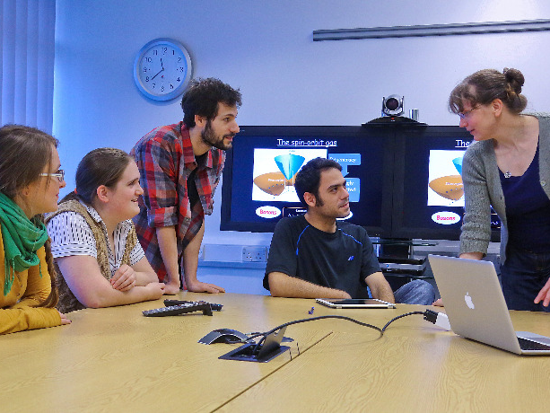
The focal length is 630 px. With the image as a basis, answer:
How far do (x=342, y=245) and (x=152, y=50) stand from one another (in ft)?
6.62

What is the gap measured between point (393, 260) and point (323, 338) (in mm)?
1935

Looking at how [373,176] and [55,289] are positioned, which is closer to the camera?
[55,289]

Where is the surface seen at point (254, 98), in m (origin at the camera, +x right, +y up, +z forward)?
(-0.13, 0.66, 3.85)

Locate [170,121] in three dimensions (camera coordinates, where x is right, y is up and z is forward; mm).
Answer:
(-665, 537, 3972)

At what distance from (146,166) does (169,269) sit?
40cm

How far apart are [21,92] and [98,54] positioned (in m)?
0.61

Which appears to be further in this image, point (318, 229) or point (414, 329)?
point (318, 229)

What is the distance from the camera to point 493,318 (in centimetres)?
131

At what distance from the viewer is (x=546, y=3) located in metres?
3.47

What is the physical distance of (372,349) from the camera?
1.32 m

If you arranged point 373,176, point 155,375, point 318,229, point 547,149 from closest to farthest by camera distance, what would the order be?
point 155,375 → point 547,149 → point 318,229 → point 373,176

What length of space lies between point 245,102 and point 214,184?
1325 millimetres

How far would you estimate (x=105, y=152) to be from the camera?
82.0 inches

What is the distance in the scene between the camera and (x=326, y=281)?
2.60 metres

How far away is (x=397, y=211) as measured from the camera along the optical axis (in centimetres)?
338

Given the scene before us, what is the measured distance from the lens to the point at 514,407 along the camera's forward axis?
92 cm

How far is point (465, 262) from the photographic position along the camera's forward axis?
4.42 ft

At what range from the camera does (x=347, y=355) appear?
49.4 inches

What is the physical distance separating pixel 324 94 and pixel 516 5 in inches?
45.3

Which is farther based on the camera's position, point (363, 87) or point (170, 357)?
point (363, 87)

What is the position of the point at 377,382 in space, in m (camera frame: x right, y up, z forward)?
(0.17, -0.29, 1.03)

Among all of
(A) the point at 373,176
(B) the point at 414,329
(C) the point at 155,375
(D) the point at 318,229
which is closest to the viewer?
(C) the point at 155,375
